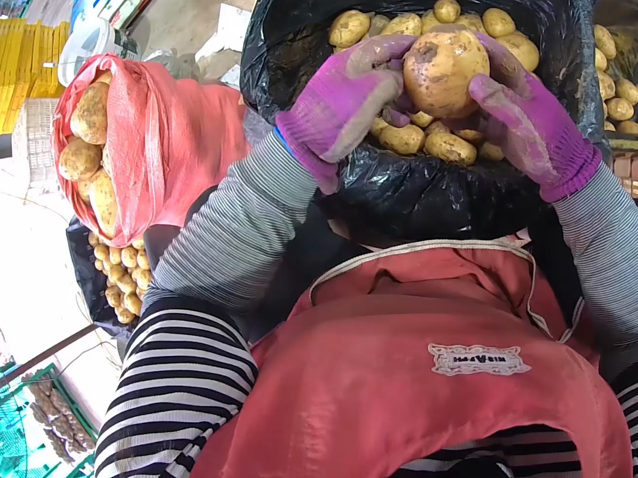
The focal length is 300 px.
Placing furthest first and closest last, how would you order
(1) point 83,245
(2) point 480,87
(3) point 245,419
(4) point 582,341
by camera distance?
(1) point 83,245 > (4) point 582,341 > (2) point 480,87 > (3) point 245,419

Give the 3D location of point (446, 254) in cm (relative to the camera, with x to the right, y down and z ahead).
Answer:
(15.5, 1.9, 34.4)

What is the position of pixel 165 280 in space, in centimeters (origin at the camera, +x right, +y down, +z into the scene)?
(-14.5, 3.8, 25.2)

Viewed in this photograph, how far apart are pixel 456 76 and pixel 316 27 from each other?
0.453m

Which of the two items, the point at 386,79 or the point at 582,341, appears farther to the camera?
the point at 582,341

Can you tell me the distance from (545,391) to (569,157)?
0.173m

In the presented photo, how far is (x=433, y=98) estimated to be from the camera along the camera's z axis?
189mm

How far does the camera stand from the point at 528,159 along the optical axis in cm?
18.5

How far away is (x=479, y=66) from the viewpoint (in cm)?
16.8

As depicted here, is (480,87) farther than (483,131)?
No

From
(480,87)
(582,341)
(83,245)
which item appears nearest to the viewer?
(480,87)

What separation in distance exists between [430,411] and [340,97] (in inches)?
7.76

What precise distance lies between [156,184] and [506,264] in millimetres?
464

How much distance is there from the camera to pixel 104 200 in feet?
1.218

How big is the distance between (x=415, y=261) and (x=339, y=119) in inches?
8.40

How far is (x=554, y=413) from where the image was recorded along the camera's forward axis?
3.41 inches

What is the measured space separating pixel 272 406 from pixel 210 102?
0.569 meters

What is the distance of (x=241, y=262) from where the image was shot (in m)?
0.251

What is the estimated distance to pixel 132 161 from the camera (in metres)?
0.336

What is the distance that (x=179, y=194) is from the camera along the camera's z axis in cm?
45.5

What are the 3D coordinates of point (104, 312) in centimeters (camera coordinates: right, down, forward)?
(-91.8, 29.6, 99.8)

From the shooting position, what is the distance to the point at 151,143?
348 mm

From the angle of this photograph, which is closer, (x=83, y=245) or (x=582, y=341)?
(x=582, y=341)
